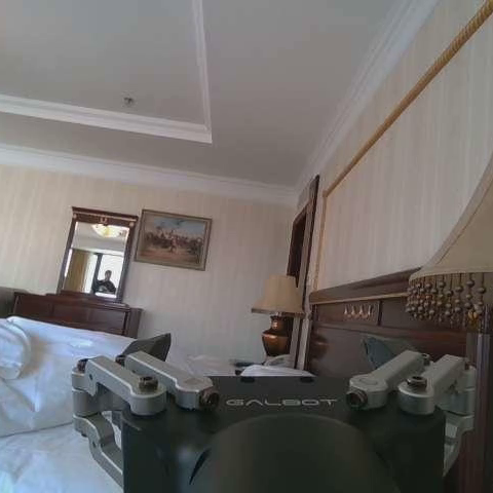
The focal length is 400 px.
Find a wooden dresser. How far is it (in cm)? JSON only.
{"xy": [73, 310], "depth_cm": 399.0}
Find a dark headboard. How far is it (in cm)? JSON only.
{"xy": [351, 310], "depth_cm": 196.0}
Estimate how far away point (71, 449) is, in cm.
105.6
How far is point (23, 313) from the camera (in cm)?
392.0
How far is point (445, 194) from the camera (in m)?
1.318
